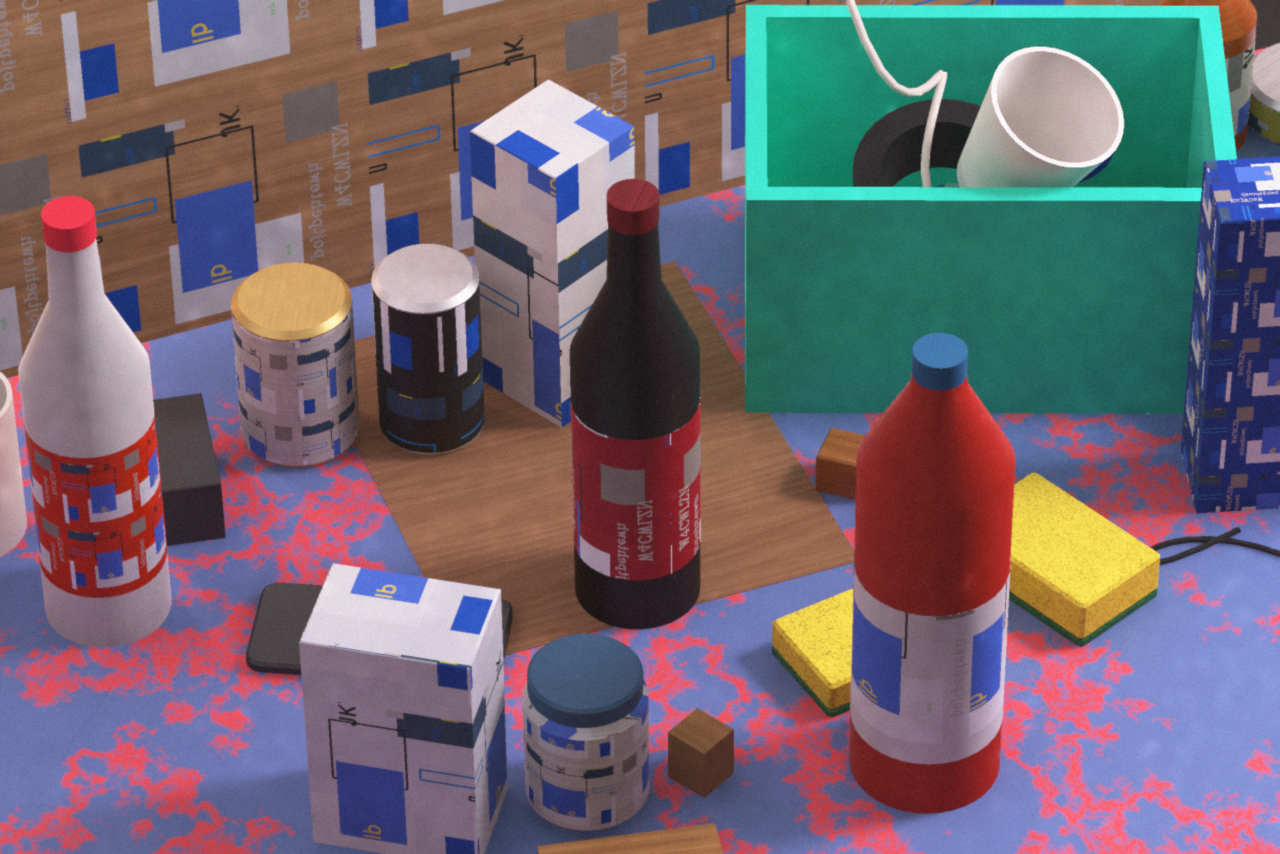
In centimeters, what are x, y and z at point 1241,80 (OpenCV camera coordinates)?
(39.7, -22.8, 338.9)

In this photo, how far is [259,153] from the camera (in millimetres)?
3682

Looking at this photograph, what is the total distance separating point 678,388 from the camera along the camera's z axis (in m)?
2.968

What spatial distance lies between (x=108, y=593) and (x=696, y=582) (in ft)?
1.153

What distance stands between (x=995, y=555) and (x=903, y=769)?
16.1cm

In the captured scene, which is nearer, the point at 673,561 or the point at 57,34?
the point at 673,561

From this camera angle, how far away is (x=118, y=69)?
358.7 centimetres

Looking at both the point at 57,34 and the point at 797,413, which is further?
the point at 57,34

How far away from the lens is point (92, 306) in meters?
2.934

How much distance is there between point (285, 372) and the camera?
10.298 ft

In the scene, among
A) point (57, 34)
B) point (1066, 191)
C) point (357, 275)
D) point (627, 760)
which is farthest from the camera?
point (357, 275)

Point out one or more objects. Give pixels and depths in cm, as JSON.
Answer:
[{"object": "box", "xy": [188, 471], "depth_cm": 312.4}, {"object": "sponge", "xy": [1075, 563], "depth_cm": 307.0}]

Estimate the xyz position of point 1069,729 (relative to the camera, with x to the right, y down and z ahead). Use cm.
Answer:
(25.2, 17.7, 301.2)

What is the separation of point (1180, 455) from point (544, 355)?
40.0 centimetres

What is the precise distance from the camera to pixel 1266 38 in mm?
4682

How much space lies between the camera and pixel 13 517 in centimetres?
312.8

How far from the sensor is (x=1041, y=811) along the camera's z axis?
2.961 m

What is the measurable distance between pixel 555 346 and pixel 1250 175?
17.62 inches
